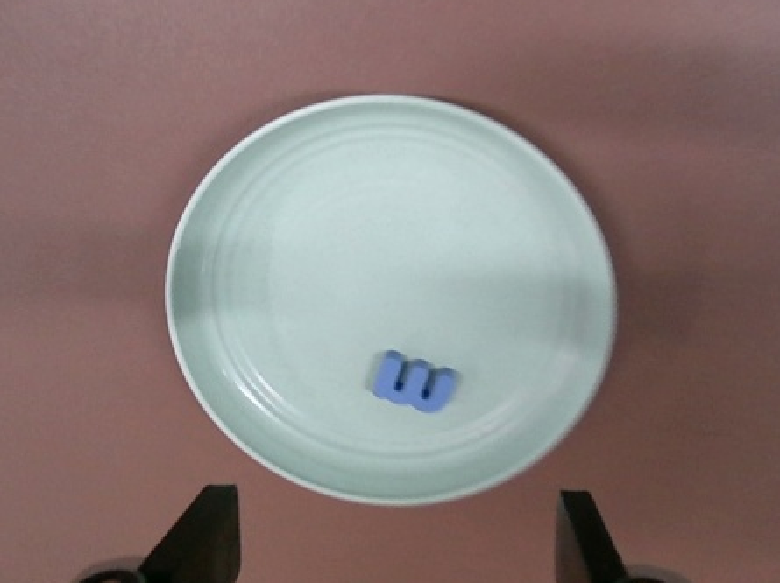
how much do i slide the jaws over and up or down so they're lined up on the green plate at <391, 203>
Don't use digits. Left by one centimetre; up by eight centimetres
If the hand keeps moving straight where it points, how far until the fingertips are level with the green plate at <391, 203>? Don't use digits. Fifteen centimetres
